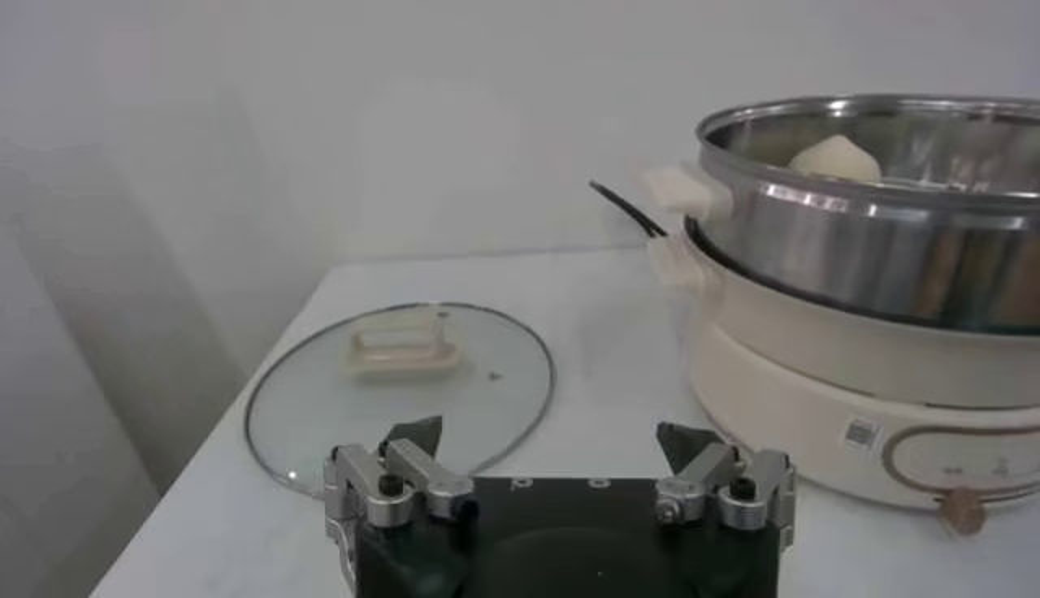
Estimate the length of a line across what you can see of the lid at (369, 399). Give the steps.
Physical size ≈ 27.8 cm
Opposite edges: (246, 418), (553, 371)
Size in pixels = √((553 - 246)² + (418 - 371)²) = 311 px
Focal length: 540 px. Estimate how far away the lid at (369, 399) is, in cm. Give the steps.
Depth = focal length × physical size / size in pixels = 540 × 27.8 / 311 = 48.3 cm
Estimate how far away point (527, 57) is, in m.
0.613
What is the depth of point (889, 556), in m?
0.328
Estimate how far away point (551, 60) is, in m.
0.614
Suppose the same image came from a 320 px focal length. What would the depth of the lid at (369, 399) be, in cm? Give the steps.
Depth = focal length × physical size / size in pixels = 320 × 27.8 / 311 = 28.6 cm
